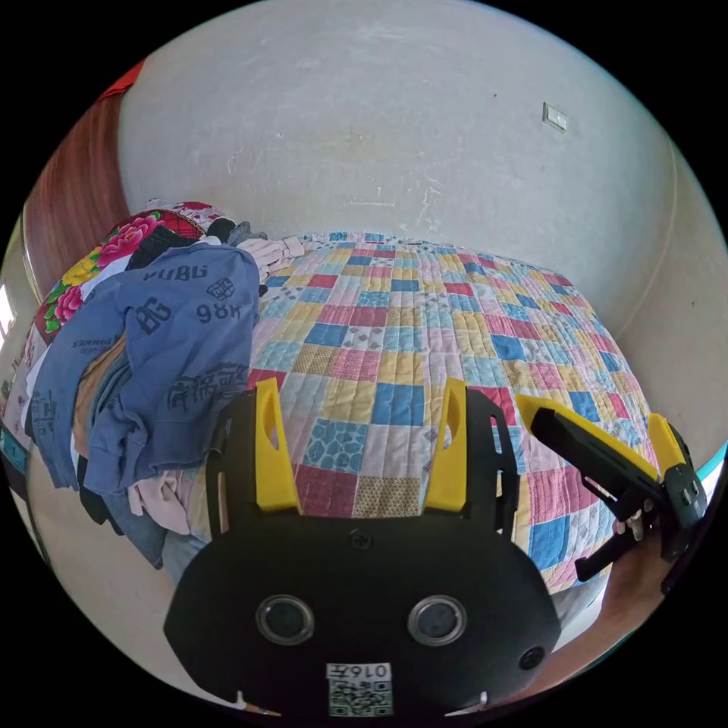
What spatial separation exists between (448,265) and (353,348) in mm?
457

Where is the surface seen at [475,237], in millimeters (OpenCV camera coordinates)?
(407, -504, 658)

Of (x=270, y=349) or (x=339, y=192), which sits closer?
(x=270, y=349)

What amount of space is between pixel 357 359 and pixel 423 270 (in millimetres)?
391

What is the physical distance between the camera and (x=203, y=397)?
10.63 inches

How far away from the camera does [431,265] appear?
1.943ft

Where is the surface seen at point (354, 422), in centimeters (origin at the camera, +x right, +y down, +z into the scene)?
(-1.8, 6.8, 28.1)

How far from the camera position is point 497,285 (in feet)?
1.722

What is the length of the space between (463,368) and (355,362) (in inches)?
7.16

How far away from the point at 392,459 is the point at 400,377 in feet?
0.427

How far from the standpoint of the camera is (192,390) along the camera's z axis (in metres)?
0.263

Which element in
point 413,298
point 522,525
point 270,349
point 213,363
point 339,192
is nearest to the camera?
point 522,525

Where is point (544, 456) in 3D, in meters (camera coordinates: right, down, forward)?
(0.249, 0.120, 0.223)

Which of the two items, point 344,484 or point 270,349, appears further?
point 270,349

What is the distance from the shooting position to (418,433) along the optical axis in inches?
10.52

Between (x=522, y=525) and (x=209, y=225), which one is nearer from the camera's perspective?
(x=522, y=525)

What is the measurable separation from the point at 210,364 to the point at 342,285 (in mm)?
358

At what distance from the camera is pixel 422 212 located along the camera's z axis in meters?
0.632

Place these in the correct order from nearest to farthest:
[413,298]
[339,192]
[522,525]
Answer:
[522,525], [413,298], [339,192]

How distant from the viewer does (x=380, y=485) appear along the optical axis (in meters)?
0.225

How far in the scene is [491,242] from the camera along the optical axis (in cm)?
65.5

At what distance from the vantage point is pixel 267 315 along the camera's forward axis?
0.442 metres

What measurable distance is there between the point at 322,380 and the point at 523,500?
1.082ft
